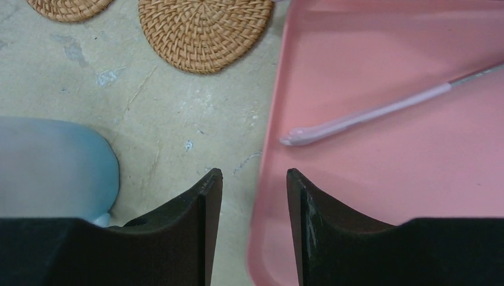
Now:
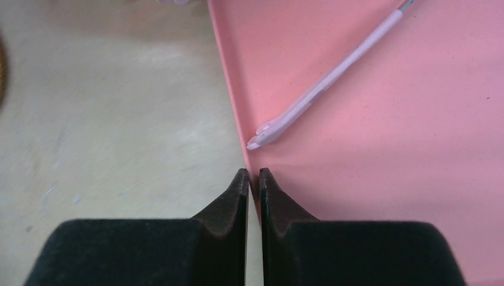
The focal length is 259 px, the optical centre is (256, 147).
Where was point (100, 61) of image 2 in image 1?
[374, 59]
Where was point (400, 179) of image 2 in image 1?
out of view
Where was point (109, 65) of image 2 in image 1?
[382, 67]
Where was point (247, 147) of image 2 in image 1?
moved
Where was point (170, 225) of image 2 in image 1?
on the gripper
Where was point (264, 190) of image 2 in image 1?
on the gripper
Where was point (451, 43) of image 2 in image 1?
out of view
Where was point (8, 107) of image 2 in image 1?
[251, 61]
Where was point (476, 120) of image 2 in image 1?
out of view
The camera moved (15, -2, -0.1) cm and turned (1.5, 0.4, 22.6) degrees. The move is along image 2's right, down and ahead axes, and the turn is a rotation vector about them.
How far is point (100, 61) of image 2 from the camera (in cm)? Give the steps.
Match in image 1: (374, 59)
Lens distortion: small
Without the rotation = (374, 59) rotated by (-1.5, -0.4, -22.6) degrees = (330, 29)
Parallax in x = 330 − 100 = 230 px
Pixels from centre = 330 − 256 = 74 px
Depth = (focal length × move right − pixels from centre × move ahead) / parallax = (259 × 15 − 74 × (-0.1)) / 230 = (3885 − (-7.4)) / 230 = 3892.4 / 230 = 16.9 cm
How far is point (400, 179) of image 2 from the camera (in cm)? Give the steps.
Match in image 1: out of view, so can't triangulate
Estimated depth ≈ 14.2 cm
